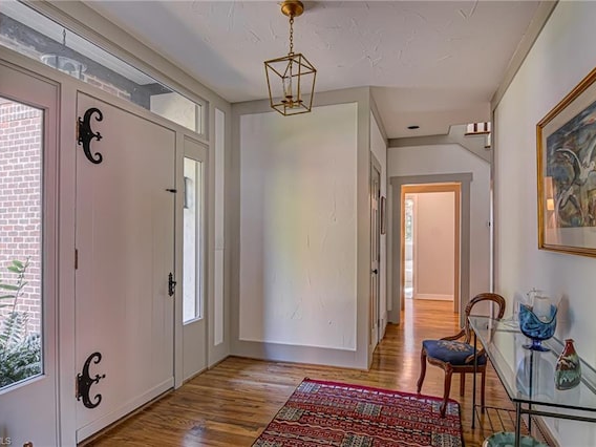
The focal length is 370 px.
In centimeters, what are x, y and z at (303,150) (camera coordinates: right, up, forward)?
(6, 75, 382)

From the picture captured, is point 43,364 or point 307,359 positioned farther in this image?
point 307,359

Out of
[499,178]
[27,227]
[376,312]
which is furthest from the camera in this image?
[376,312]

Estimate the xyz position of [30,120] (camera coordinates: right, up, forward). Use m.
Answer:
(-1.46, 0.56, 2.04)

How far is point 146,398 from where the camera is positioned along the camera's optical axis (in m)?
2.85

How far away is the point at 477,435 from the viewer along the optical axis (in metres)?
2.43

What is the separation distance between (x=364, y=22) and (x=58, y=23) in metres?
1.85

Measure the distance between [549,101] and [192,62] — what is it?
8.47 ft

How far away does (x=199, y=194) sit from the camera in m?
3.60

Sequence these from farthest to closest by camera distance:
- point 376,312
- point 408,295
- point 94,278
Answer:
point 408,295 → point 376,312 → point 94,278

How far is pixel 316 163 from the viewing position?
12.4ft

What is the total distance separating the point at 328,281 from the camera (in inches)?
147

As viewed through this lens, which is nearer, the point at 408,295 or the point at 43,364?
the point at 43,364

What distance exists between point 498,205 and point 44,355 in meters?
3.66

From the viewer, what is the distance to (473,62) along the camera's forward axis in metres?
2.99

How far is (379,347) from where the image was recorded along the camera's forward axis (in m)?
4.36

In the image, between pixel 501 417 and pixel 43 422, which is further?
pixel 501 417

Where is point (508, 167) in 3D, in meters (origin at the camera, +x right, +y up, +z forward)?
(1.74, 0.46, 3.05)

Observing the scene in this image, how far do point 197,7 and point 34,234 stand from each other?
1.64 metres

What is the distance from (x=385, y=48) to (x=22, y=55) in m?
2.29

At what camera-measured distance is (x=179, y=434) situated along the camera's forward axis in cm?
244

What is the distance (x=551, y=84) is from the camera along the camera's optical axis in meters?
2.06

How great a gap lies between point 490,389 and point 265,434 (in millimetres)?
1988
